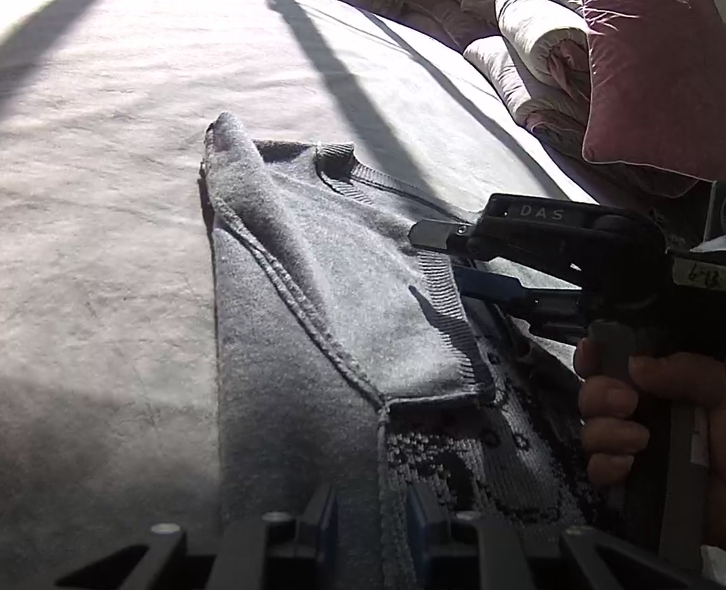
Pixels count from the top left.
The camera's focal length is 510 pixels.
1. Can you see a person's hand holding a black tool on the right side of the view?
Yes, a hand is holding a black tool on the right.
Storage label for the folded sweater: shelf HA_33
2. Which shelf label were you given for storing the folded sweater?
Shelf HA_33
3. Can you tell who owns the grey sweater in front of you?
No, I can't tell who owns it.
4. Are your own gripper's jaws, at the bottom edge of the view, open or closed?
They are open.
5. How far off is the maroon pillow at (654, 52) from whoever took this picture?
0.732 metres.
6. Where along the depth axis is the bed at (34, 181), counting from the camera?
0.216 metres.
